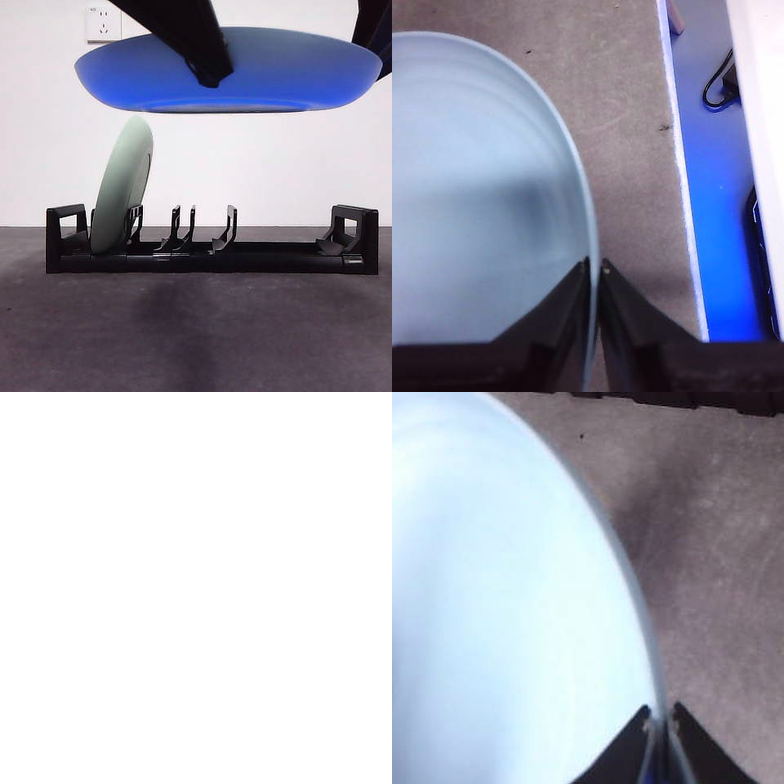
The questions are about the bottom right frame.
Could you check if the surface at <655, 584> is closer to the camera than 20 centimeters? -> no
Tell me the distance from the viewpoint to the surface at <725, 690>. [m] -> Roughly 0.304 meters from the viewpoint.
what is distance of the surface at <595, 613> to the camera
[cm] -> It's 15.9 centimeters away.
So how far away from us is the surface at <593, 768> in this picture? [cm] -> 9.6 centimeters from the camera.
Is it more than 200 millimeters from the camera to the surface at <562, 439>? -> yes
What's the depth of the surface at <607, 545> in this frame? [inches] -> It's about 5.8 inches away.
